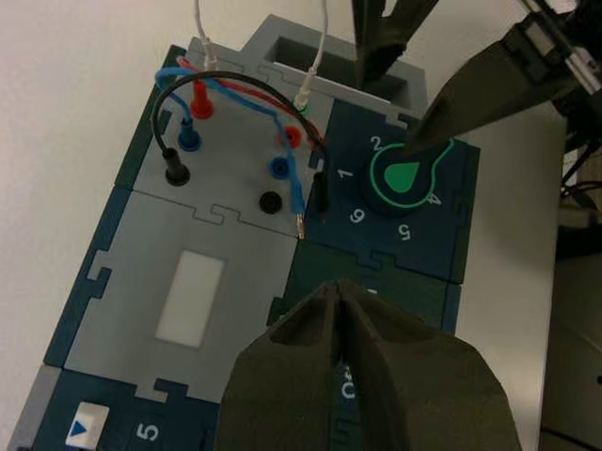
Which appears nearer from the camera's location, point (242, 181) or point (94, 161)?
point (242, 181)

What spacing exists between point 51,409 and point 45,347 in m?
0.10

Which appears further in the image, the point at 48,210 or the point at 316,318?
the point at 48,210

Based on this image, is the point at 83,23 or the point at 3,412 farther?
the point at 83,23

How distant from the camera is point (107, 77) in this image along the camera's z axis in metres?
0.33

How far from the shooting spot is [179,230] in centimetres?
23.0

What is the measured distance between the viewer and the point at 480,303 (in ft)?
1.14

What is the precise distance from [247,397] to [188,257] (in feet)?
0.54

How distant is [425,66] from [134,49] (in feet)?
0.87

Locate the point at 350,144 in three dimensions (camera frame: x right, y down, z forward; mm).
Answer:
(32, -53, 263)

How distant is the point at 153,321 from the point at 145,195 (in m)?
0.07

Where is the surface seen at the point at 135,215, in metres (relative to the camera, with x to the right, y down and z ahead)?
(-0.091, -0.005, 0.227)

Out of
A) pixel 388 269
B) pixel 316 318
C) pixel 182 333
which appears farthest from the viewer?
pixel 388 269

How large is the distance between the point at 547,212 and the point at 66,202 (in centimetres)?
41.8

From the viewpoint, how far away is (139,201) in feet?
0.75

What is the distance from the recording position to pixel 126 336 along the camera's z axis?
21.3cm

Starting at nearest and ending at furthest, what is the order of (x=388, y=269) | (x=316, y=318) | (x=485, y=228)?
(x=316, y=318)
(x=388, y=269)
(x=485, y=228)

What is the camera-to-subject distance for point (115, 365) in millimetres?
209

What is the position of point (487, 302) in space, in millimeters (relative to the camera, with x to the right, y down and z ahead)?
(163, 67, 350)

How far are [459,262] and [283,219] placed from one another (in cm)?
11.6

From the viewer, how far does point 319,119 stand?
0.26 m

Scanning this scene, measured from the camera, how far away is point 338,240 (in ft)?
0.81

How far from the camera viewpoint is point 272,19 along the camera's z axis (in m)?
0.28
